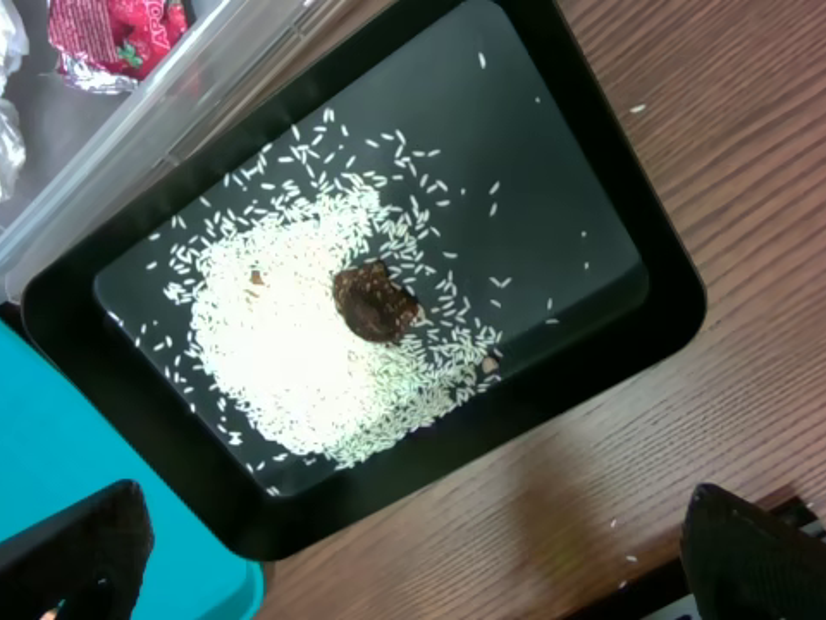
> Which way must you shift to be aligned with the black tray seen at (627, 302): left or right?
Right
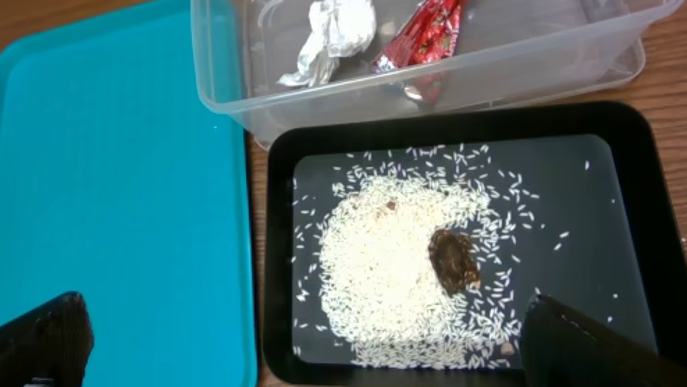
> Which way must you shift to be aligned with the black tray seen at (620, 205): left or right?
Right
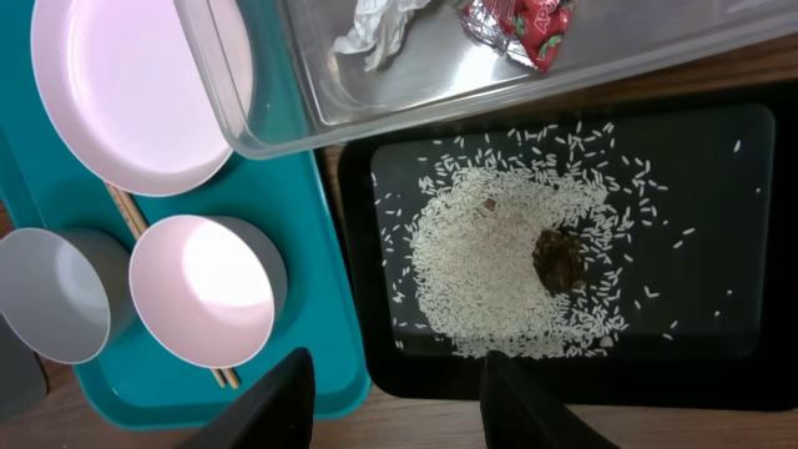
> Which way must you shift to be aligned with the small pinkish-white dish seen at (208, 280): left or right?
Left
